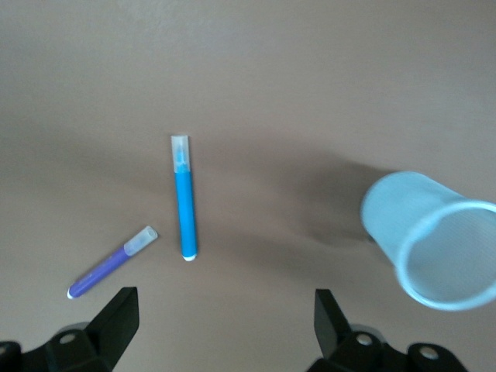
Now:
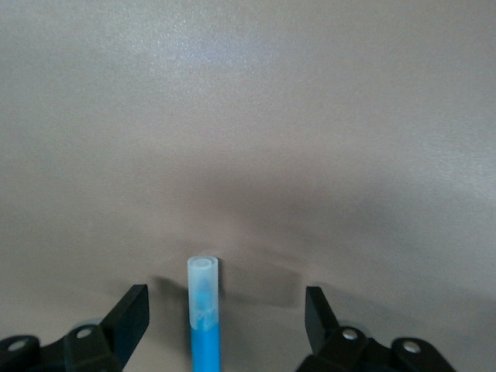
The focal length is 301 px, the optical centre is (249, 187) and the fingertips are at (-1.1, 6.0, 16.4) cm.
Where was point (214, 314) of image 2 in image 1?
[187, 165]
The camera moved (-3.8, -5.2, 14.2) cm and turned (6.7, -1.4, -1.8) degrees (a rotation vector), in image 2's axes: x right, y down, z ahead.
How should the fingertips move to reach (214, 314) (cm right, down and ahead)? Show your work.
Same point in image 1: (187, 165)
Lens distortion: small
Without the rotation = (187, 165) rotated by (-6.7, 1.4, 1.8) degrees = (195, 198)
Shift in y = 198 - 314 = -116 px
Pixels from centre = 198 - 187 = 11 px
Depth = (focal length * move down - pixels from centre * move ahead) / shift = (301 * (-5.2) - 11 * 14.2) / (-116) = (-1565.2 - 156.2) / (-116) = -1721.4 / (-116) = 14.8 cm
Right of the camera = (x - centre x) * depth / focal length = (214 - 249) * 14.8 / 301 = -1.7 cm
Down from the camera = (y - centre y) * depth / focal length = (314 - 187) * 14.8 / 301 = 6.2 cm
Offset = (right, down, depth) - fingertips = (-1.7, 6.2, 14.8) - (-1.1, 6.0, 16.4) = (-0.6, 0.2, -1.6) cm
If I closed now, would that point be between the fingertips? yes
